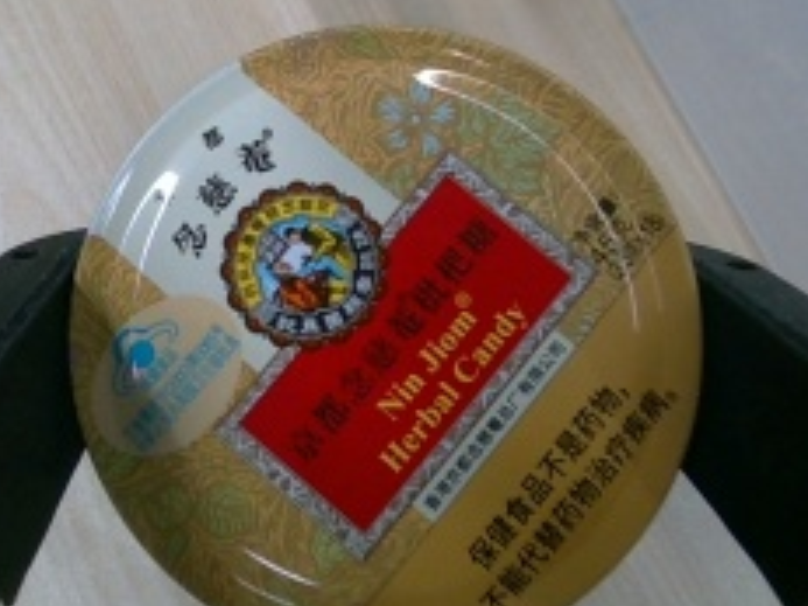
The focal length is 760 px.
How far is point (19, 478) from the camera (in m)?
0.070
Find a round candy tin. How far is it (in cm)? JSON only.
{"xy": [390, 317], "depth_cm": 7.2}
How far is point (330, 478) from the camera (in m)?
0.071
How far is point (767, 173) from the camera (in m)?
0.166
